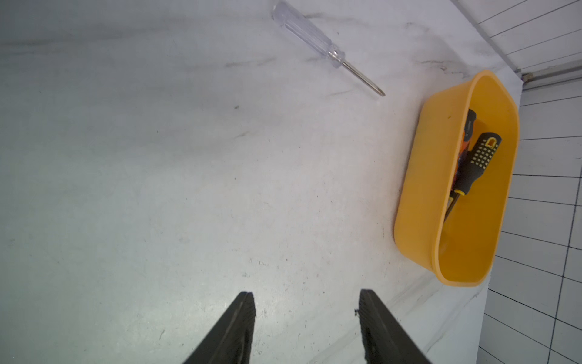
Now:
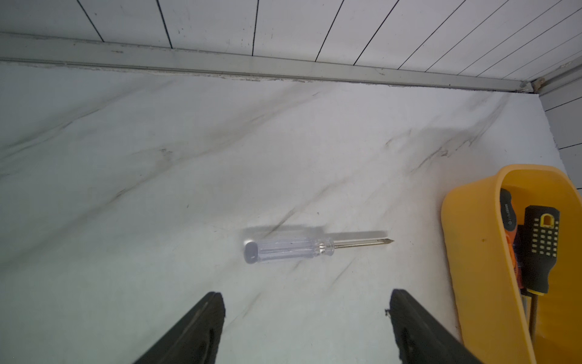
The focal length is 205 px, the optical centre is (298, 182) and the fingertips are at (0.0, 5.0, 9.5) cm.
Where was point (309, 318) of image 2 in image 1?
[305, 105]
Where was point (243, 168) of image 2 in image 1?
out of view
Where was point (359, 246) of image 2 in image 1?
[360, 80]
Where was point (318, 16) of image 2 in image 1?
out of view
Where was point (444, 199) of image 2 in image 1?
[428, 99]
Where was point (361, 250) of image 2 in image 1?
[359, 86]
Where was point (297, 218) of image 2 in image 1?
[321, 24]
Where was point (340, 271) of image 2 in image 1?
[338, 90]
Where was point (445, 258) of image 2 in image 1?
[411, 141]
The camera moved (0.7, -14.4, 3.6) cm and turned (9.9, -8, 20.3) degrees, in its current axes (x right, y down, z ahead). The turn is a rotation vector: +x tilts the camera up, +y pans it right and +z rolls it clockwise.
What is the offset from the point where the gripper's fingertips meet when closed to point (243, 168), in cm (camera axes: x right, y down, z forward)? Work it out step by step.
Same point in image 1: out of view, so can't triangulate
Depth ≈ 17.7 cm
Right of the camera = (x − centre x) × depth / focal length = (243 − 298) × 17.7 / 205 = -4.7 cm
Down from the camera = (y − centre y) × depth / focal length = (168 − 182) × 17.7 / 205 = -1.2 cm
From the fingertips = (right, down, depth) − fingertips = (-4.7, -1.2, 17.7) − (0.0, 5.0, 9.5) = (-4.7, -6.2, 8.2) cm
If I closed now, would that point be between the fingertips? no
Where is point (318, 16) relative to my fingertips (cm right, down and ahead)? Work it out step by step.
Same point in image 1: out of view, so can't triangulate
Depth ≈ 19.9 cm
Right of the camera ≈ 1.9 cm
Down from the camera ≈ -15.1 cm
From the fingertips = (right, down, depth) − fingertips = (1.9, -15.1, 19.9) − (0.0, 5.0, 9.5) = (1.9, -20.1, 10.4) cm
If I closed now, would that point be between the fingertips? no
